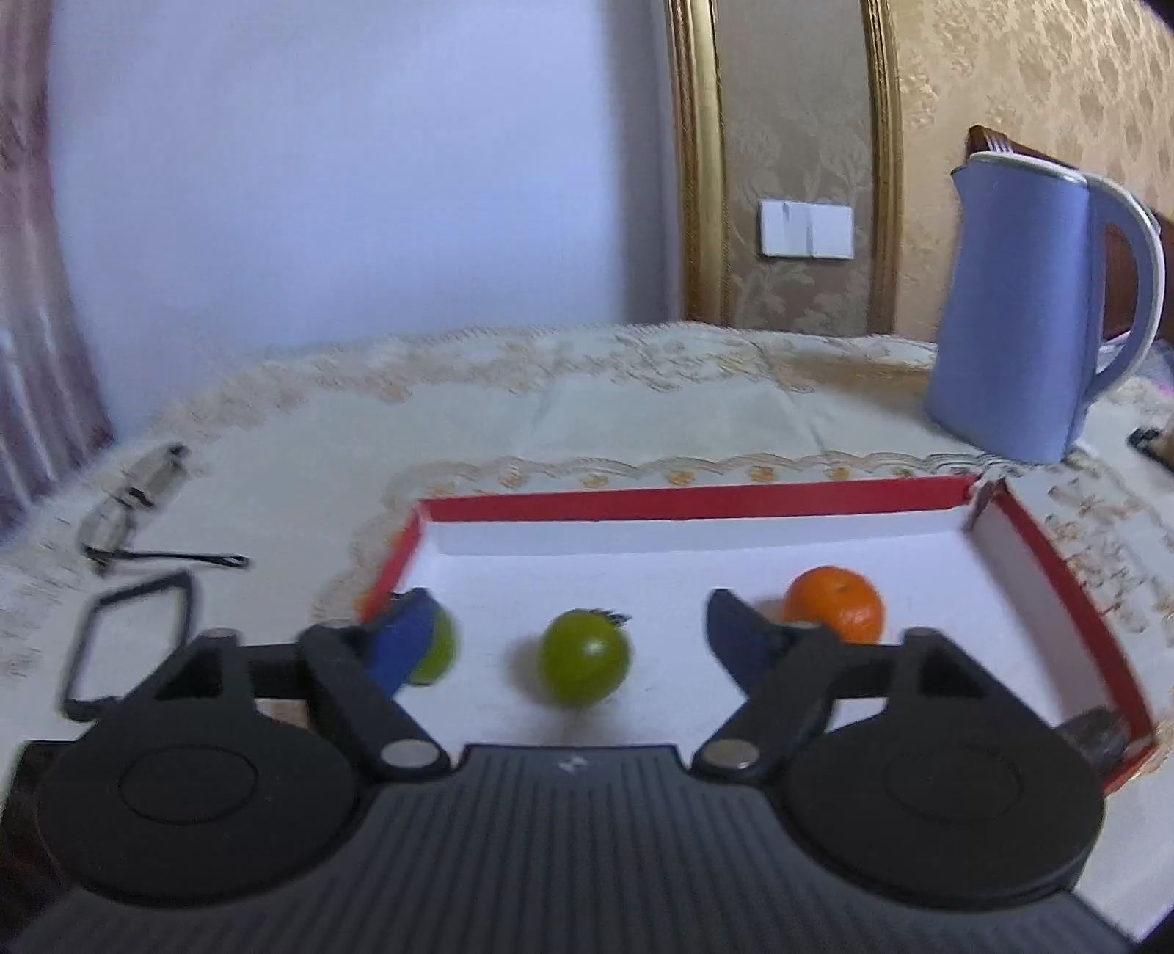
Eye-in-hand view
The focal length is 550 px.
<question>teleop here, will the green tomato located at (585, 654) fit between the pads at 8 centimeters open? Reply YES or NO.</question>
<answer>YES</answer>
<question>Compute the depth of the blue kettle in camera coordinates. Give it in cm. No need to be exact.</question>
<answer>30 centimeters</answer>
